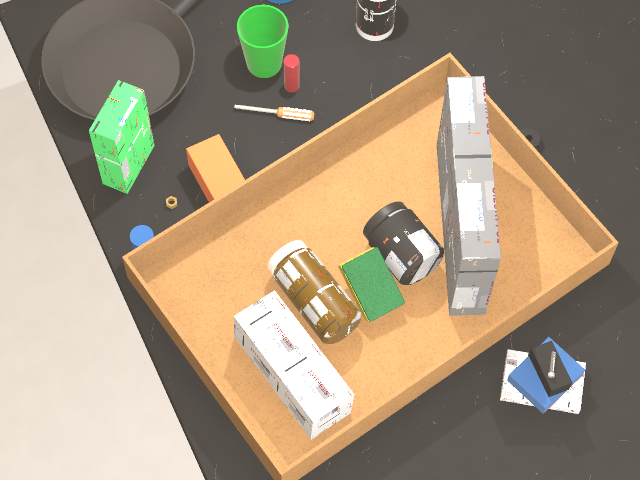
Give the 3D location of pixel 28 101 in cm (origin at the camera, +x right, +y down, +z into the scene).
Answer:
(-60.5, -28.8, 312.1)

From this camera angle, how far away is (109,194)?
2.299m

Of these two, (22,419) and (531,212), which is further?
(22,419)

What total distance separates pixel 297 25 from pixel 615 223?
0.601m

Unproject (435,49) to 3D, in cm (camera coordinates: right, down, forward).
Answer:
(18.6, -30.6, 241.7)

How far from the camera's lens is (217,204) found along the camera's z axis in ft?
7.282

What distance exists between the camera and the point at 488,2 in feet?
8.059

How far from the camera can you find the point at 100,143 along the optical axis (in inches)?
85.76

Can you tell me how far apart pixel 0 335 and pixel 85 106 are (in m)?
0.709

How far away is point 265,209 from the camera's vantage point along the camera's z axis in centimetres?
228.7

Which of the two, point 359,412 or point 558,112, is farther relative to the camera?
point 558,112

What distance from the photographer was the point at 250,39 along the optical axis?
2376 millimetres

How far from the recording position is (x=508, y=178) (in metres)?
2.314

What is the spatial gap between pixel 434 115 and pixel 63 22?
0.607 meters

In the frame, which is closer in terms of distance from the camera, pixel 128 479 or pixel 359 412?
pixel 359 412

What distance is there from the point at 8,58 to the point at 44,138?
0.213 m

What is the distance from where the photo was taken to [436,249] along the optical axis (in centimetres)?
218.0

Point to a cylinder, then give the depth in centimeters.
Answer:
(291, 73), 232.8 centimeters
